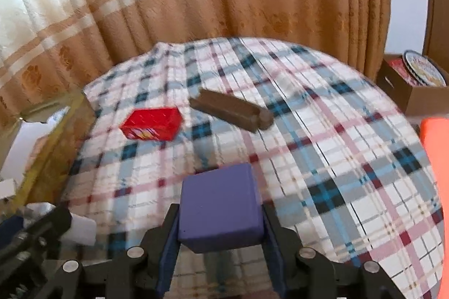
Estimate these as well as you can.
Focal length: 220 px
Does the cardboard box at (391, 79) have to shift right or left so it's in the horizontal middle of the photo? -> left
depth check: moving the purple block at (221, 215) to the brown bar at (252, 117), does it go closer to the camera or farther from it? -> farther
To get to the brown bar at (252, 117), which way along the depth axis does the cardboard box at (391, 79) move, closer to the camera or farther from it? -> closer
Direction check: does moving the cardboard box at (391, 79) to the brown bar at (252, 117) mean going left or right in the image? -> left
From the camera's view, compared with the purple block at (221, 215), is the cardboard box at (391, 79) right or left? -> right
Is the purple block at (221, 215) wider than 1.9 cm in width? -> yep
